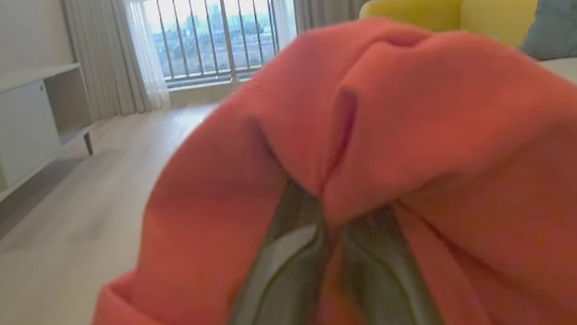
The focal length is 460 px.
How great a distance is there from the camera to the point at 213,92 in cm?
367.2

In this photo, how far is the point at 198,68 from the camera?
3797mm

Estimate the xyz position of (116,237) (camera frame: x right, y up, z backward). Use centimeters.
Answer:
(-55.7, -24.0, -159.3)

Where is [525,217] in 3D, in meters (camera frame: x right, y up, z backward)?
(0.048, -0.011, -0.089)

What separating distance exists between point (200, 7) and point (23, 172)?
90.60 inches

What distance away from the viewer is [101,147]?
8.929ft

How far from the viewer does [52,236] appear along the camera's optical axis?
1.675 m

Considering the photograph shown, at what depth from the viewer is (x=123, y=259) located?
1.435 meters

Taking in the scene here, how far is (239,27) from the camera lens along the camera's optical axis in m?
3.749

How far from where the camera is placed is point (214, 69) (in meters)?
3.816

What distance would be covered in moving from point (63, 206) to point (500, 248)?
81.63 inches

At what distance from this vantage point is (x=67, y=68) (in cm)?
231.4

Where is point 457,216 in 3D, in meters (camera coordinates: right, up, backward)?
(0.034, -0.011, -0.089)

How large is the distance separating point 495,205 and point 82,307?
52.05 inches

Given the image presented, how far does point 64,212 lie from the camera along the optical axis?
1.877 m
